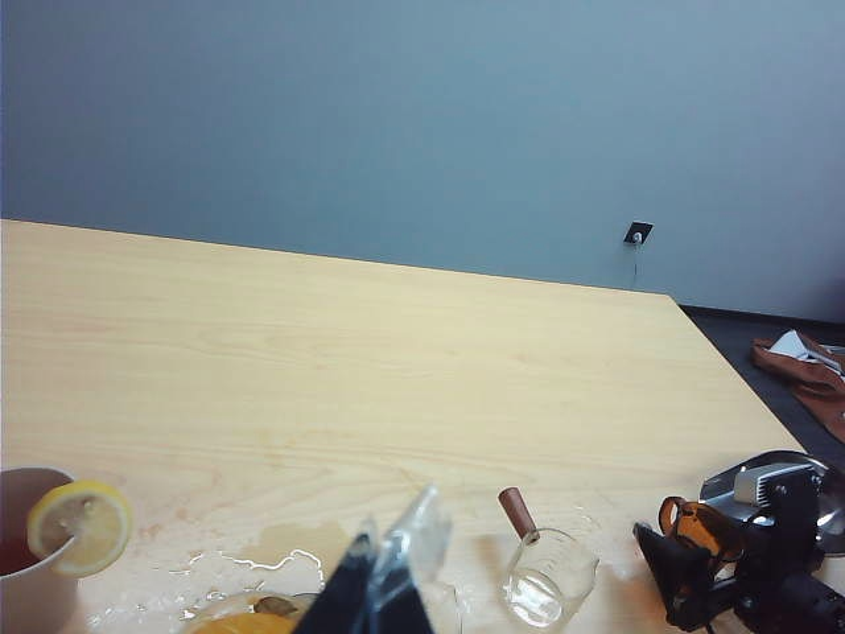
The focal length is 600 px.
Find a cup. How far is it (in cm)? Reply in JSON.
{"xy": [549, 577], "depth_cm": 50.3}
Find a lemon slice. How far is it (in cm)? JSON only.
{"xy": [89, 511], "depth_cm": 33.9}
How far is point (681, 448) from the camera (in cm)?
69.1
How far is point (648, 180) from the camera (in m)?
2.213
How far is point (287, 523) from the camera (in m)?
0.480
